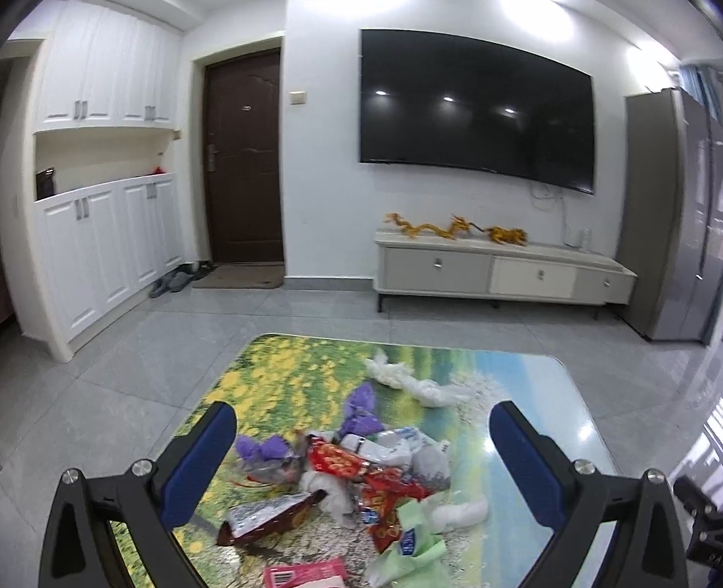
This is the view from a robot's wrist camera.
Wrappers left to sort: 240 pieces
- Is the spot located at x=515, y=377 farther from the camera than the point at x=308, y=152, or is it the other way around?
- the point at x=308, y=152
- How far back from the lens is the point at x=343, y=281, in feet? Round it. Say it as you would aloud.
- seven feet
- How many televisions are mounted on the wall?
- There is one television on the wall.
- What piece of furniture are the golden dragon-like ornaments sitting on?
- The low TV cabinet
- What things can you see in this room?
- I can see a table with crumpled wrappers and bags, a wall-mounted TV, a low cabinet with golden ornaments, a brown door with a mat, white cupboards, shoes and a tall grey fridge.
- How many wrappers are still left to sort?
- 240 pieces
